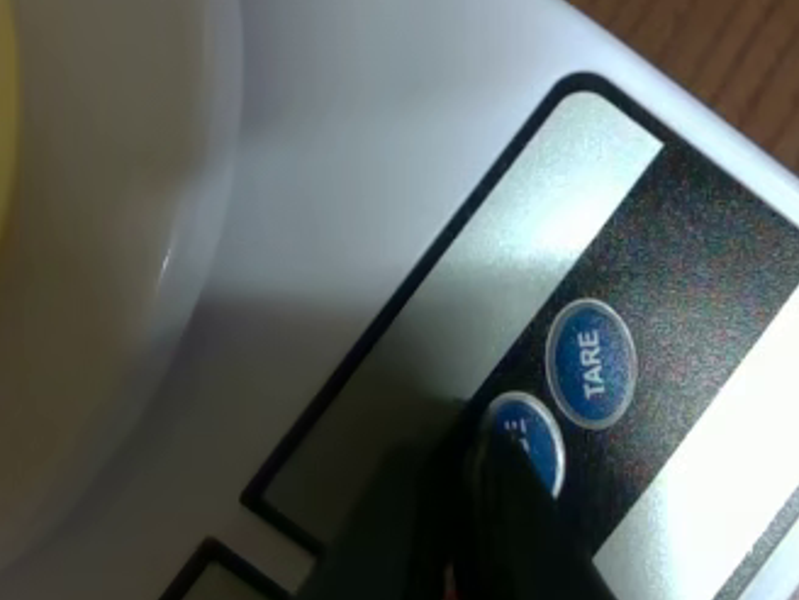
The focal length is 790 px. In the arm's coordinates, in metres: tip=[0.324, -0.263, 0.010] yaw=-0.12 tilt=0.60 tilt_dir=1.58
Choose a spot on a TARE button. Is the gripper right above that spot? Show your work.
TARE button: at (590, 354)
Spot straight below the gripper: (451, 488)
Offset right in the image: about 0.016 m
Offset up in the image: about 0.016 m
Image right, in the arm's axes = (cos(yaw), sin(yaw)) = (cos(-0.12), sin(-0.12)) = (0.993, -0.120)
Image up, in the arm's axes = (-sin(yaw), cos(yaw)) = (0.120, 0.993)
Move = offset right * image right + offset up * image up = 0.016 * (0.993, -0.120) + 0.016 * (0.120, 0.993) = (0.018, 0.014) m
Goal = tip + move = (0.324, -0.263) + (0.018, 0.014) = (0.342, -0.249) m
Length of the move = sqrt(0.018^2 + 0.014^2) = 0.023 m
Lined up (within 0.02 m)? 0.023 >= 0.02, so no
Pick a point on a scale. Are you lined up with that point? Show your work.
Scale: at (515, 245)
Spot straight below the gripper: (451, 488)
Offset right in the image: about 0.007 m
Offset up in the image: about 0.029 m
Image right, in the arm's axes = (cos(yaw), sin(yaw)) = (cos(-0.12), sin(-0.12)) = (0.993, -0.120)
Image up, in the arm's axes = (-sin(yaw), cos(yaw)) = (0.120, 0.993)
Move = offset right * image right + offset up * image up = 0.007 * (0.993, -0.120) + 0.029 * (0.120, 0.993) = (0.010, 0.028) m
Goal = tip + move = (0.324, -0.263) + (0.010, 0.028) = (0.334, -0.235) m
Length of the move = sqrt(0.010^2 + 0.028^2) = 0.030 m
Lined up (within 0.02 m)? 0.030 >= 0.02, so no
